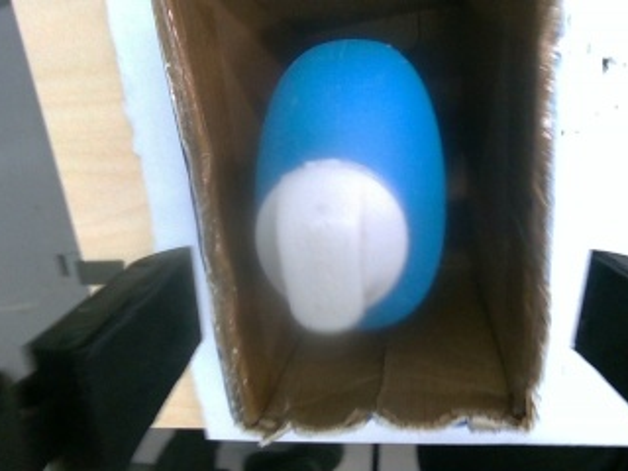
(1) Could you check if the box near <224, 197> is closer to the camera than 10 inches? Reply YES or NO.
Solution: YES
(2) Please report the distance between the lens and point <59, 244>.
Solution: 44.6 inches
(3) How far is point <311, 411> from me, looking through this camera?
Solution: 5.8 inches
